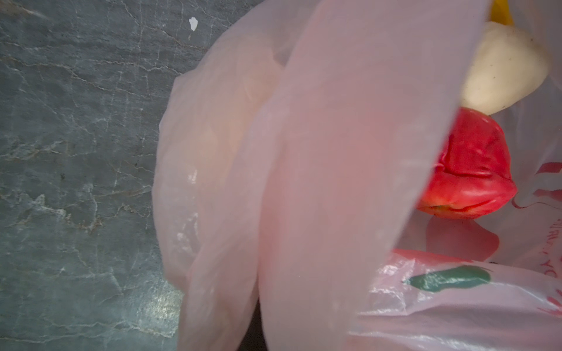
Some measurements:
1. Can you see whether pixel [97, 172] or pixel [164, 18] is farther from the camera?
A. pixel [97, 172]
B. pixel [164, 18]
B. pixel [164, 18]
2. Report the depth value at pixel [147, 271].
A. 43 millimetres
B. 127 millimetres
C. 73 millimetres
B. 127 millimetres
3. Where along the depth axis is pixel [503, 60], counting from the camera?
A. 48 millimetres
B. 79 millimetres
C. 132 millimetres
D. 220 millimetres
C. 132 millimetres
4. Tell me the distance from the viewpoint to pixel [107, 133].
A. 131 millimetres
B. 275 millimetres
A. 131 millimetres
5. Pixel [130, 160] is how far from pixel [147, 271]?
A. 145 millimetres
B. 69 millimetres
B. 69 millimetres
